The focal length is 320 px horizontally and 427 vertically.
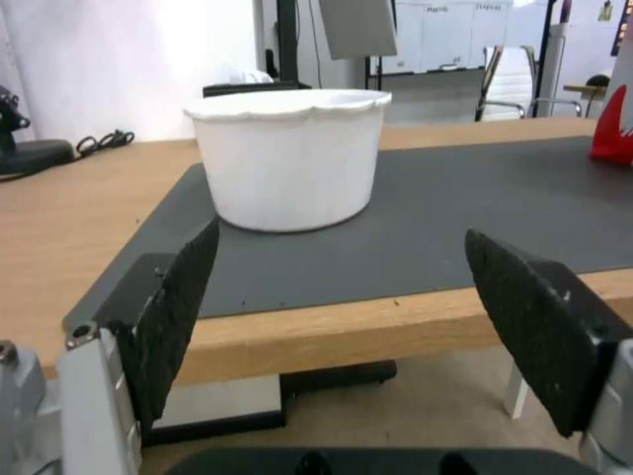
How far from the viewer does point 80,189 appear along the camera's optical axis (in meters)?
0.498

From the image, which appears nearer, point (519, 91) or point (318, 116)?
point (318, 116)

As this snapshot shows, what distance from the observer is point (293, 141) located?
28.9 cm

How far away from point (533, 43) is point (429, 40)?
102.9cm

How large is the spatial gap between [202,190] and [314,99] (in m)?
0.190

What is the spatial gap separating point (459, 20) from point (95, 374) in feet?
10.835

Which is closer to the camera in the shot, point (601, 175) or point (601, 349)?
point (601, 349)

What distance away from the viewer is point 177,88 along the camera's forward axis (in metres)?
0.791

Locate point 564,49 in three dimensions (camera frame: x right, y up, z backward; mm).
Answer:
(2204, 1255, -2825)

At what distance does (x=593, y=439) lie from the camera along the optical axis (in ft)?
0.243

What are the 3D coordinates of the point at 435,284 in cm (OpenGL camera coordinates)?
(9.3, -2.7, -25.0)

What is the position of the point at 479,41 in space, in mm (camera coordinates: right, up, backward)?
(1444, 1304, -2819)

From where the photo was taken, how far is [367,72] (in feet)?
8.965

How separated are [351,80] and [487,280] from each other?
117.48 inches

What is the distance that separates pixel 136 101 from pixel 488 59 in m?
2.420

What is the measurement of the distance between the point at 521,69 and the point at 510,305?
2.959 m

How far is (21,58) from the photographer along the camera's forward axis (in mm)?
735

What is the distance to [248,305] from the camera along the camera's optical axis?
0.239m

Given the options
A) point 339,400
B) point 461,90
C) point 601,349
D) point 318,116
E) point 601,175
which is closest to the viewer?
point 601,349

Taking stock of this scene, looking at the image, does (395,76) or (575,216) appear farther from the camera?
(395,76)

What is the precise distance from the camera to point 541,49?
2.880m

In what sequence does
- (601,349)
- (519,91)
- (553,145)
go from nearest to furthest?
(601,349), (553,145), (519,91)

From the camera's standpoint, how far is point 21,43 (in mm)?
728
